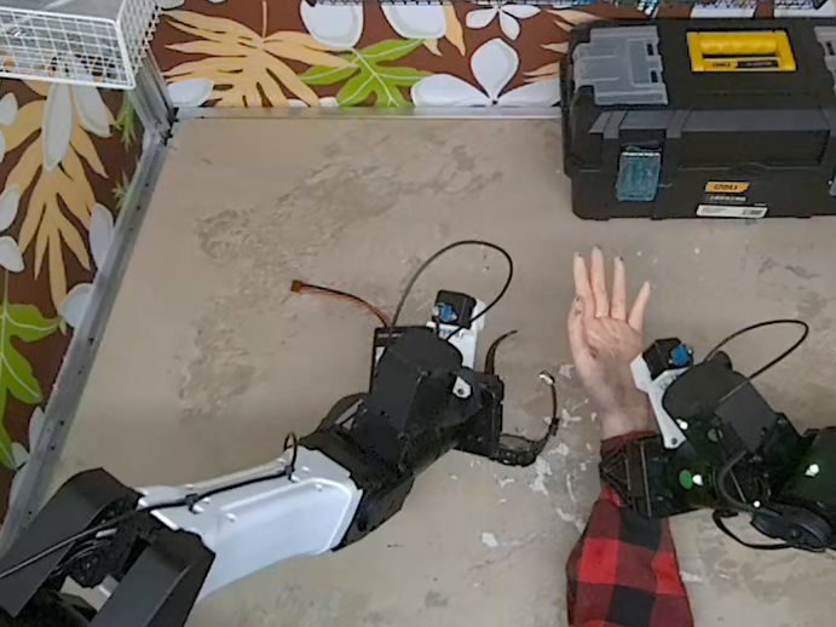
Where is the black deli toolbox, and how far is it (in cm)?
(668, 116), 98.6 cm
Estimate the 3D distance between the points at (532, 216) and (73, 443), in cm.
57.0
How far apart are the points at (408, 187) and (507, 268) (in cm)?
44.5
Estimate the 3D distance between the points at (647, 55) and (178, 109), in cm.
68.3
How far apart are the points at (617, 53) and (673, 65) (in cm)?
6.8
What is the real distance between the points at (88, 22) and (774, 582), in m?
0.811
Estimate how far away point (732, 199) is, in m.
1.076
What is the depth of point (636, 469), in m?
0.744
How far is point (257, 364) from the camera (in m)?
0.980
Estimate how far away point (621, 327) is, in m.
0.886
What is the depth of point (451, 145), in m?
1.203
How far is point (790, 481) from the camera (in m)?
0.635
